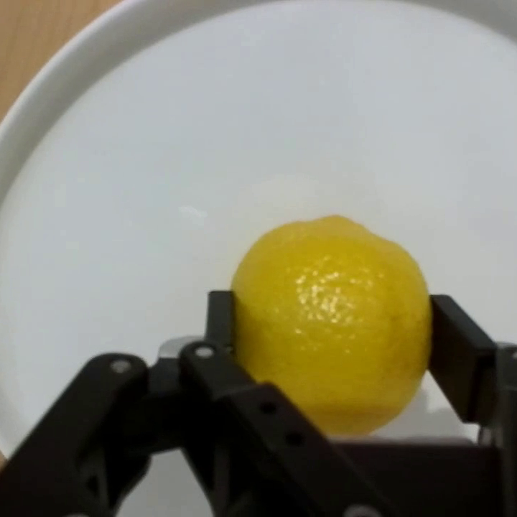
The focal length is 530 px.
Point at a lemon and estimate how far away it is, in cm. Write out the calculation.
Pixel: (329, 286)
Endpoints: (248, 250), (419, 383)
Size in pixels = sqrt((419 - 248)^2 + (383 - 250)^2) = 217 px
True size: about 6.3 cm
Depth = focal length * true size / size in pixels = 530 * 6.3 / 217 = 15.4 cm
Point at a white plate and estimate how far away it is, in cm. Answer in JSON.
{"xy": [441, 119], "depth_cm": 17.7}
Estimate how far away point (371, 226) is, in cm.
19.2
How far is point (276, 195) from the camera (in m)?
0.185
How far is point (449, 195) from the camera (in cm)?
18.8
